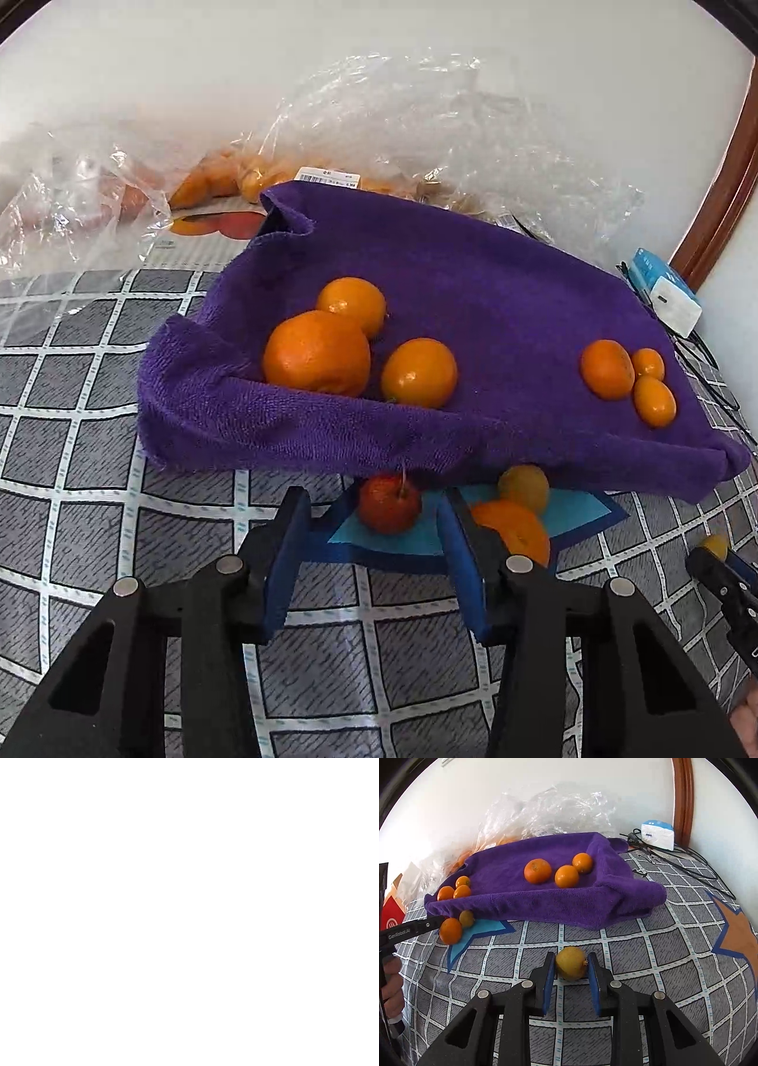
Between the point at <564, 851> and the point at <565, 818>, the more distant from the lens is the point at <565, 818>.
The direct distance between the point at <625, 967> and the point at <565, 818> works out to 38.2cm.
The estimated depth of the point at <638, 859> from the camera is 23.6cm.
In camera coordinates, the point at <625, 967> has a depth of 11.6cm.
